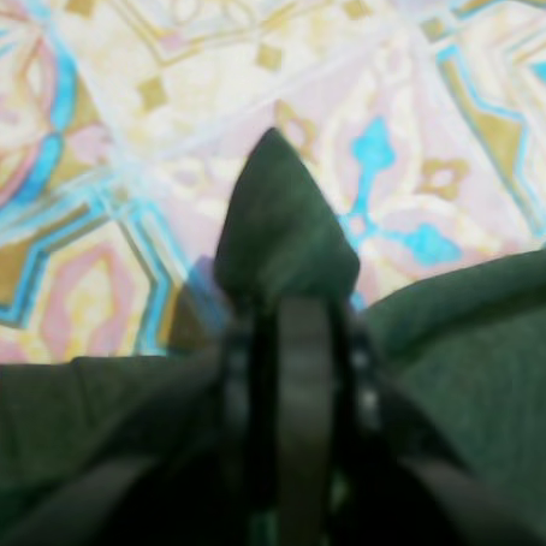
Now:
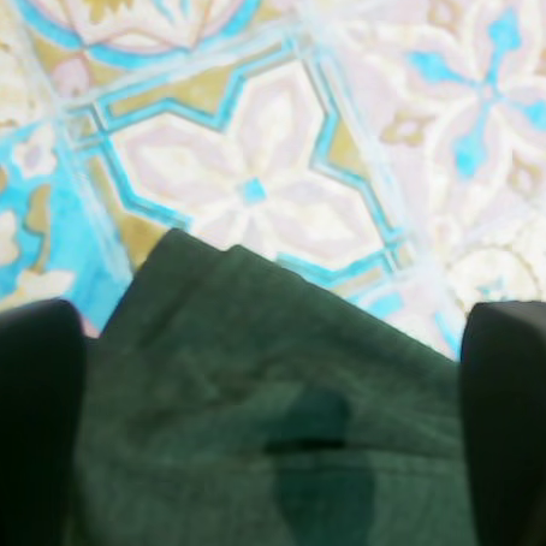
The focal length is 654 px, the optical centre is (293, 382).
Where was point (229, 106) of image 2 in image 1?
[28, 292]
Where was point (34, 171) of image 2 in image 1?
out of view
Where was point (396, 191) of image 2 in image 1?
hidden
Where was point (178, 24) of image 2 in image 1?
out of view
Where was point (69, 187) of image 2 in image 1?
out of view
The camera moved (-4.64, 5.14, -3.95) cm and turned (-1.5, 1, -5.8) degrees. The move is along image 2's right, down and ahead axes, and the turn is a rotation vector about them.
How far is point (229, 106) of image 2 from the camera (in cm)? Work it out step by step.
In image 1: (28, 292)
Lens distortion: small
With the camera's turn undone = (28, 292) rotated by (1.5, -1, 5.8) degrees = (25, 247)
Shift in x = 25 - 229 = -204 px
Pixels from centre = 25 - 293 = -268 px
Depth = (focal length * move right - pixels from centre * move ahead) / shift = (654 * (-4.64) - (-268) * (-3.95)) / (-204) = (-3034.56 - 1058.6) / (-204) = -4093.16 / (-204) = 20.1 cm
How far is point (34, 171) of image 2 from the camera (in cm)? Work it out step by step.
In image 1: out of view, so can't triangulate
Estimated depth: about 18.5 cm
